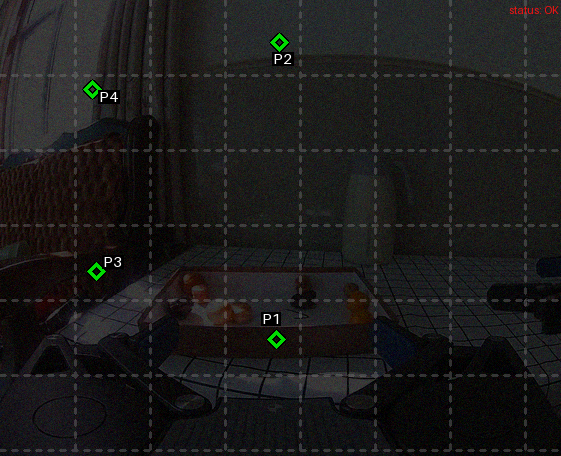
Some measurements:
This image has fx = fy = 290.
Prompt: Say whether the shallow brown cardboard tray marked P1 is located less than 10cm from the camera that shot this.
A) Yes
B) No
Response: B) No

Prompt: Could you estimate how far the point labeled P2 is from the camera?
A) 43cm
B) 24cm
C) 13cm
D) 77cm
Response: D) 77cm

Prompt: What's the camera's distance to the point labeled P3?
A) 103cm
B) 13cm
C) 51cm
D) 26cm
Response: C) 51cm

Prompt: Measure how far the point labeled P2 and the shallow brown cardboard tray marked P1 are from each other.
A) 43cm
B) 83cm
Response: B) 83cm

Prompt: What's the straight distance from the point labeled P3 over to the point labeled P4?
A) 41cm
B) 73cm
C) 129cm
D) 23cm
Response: B) 73cm

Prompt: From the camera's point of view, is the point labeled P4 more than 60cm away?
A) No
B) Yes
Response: B) Yes

